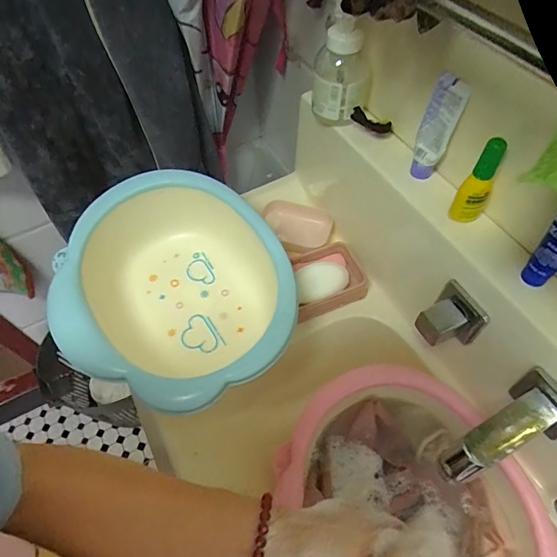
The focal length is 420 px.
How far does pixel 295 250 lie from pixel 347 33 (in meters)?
0.285

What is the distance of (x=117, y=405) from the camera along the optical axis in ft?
3.477

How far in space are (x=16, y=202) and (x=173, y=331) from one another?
0.570 metres

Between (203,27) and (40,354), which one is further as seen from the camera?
(40,354)

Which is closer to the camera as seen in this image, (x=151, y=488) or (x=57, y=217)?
(x=151, y=488)

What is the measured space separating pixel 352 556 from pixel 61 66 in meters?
0.749

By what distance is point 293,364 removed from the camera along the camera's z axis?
2.016 ft

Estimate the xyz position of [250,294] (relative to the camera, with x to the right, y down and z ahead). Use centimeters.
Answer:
(-3.9, 2.3, 60.8)

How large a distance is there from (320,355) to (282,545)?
0.323 meters

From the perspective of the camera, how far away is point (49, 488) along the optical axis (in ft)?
0.917

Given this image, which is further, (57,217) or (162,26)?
(57,217)

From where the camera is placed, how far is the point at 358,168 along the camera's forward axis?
659mm

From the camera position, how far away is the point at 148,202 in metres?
0.586

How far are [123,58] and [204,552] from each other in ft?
2.311

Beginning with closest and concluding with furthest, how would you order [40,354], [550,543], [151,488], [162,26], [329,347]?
1. [151,488]
2. [550,543]
3. [329,347]
4. [162,26]
5. [40,354]

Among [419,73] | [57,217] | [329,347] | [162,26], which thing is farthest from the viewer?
[57,217]

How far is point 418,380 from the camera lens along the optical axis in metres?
0.542

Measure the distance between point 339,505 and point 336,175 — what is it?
50.9cm

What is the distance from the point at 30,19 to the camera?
1.932 ft

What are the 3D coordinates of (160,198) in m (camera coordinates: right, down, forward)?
(-0.163, -0.111, 0.587)

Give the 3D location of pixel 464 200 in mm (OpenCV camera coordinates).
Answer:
(191, -80, 435)

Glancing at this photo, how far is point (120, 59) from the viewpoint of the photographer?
690 millimetres

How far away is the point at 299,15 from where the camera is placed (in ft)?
2.199
